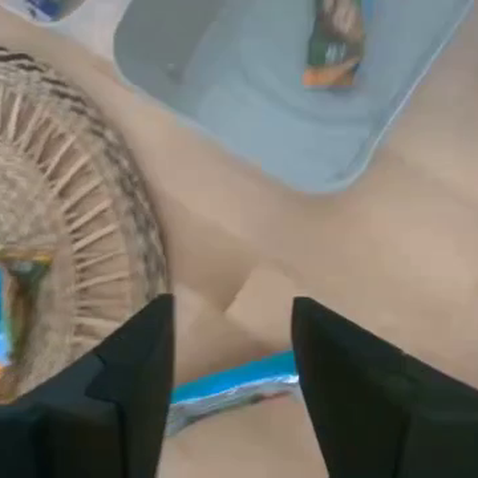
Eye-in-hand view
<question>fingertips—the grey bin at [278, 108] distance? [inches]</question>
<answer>7.2 inches</answer>
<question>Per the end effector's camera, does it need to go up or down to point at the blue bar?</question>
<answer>down</answer>
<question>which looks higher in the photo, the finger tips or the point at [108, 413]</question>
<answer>the finger tips</answer>
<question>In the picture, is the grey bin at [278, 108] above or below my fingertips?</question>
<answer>above</answer>
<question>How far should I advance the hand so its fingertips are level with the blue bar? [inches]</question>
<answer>4.2 inches</answer>
